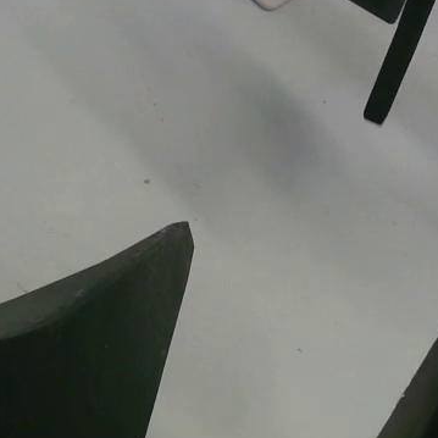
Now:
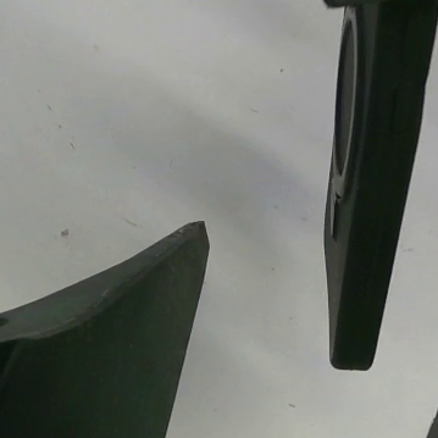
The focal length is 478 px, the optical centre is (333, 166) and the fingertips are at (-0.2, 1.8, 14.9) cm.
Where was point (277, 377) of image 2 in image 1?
[291, 327]
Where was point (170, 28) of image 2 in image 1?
[246, 53]
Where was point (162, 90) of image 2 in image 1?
[235, 95]
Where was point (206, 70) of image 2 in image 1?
[269, 88]
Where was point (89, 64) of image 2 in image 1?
[183, 64]
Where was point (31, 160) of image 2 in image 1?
[130, 124]
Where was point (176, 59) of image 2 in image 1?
[248, 75]
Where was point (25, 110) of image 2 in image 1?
[131, 87]
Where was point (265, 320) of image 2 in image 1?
[286, 286]
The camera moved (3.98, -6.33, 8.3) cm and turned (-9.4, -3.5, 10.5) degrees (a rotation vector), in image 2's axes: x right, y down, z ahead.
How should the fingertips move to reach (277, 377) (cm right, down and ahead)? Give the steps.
Same point in image 1: (291, 327)
Lens distortion: small
Without the rotation = (291, 327) rotated by (9.4, 3.5, -10.5) degrees = (343, 246)
Shift in y = 246 - 377 = -131 px
Pixels from centre = 246 - 166 = 80 px
Depth = (focal length * move down - pixels from centre * move ahead) / shift = (478 * (-6.33) - 80 * 8.3) / (-131) = (-3025.74 - 664) / (-131) = -3689.74 / (-131) = 28.2 cm
Right of the camera: about -3.3 cm
Down from the camera: about 12.6 cm
From the fingertips = (right, down, depth) - fingertips = (-3.3, 12.6, 28.2) - (-0.2, 1.8, 14.9) = (-3.1, 10.8, 13.3) cm
Between the fingers? no
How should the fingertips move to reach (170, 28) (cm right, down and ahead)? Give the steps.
Same point in image 1: (246, 53)
Lens distortion: small
Without the rotation = (246, 53) rotated by (9.4, 3.5, -10.5) degrees = (245, -16)
Shift in x = 245 - 170 = 75 px
Pixels from centre = 245 - 333 = -88 px
Depth = (focal length * move right - pixels from centre * move ahead) / shift = (478 * 3.98 - (-88) * 8.3) / 75 = (1902.44 - (-730.4)) / 75 = 2632.84 / 75 = 35.1 cm
Right of the camera = (x - centre x) * depth / focal length = (170 - 333) * 35.1 / 478 = -12.0 cm
Down from the camera = (y - centre y) * depth / focal length = (28 - 166) * 35.1 / 478 = -10.1 cm
From the fingertips = (right, down, depth) - fingertips = (-12.0, -10.1, 35.1) - (-0.2, 1.8, 14.9) = (-11.8, -11.9, 20.2) cm
Between the fingers? no
